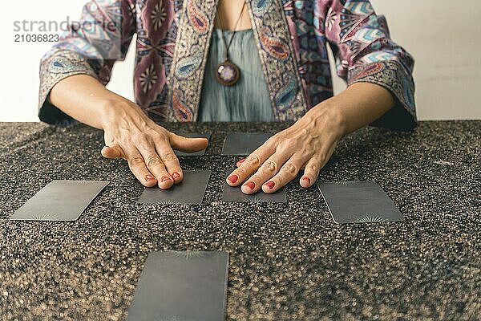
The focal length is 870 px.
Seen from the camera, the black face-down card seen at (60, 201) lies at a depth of 100.5 centimeters.
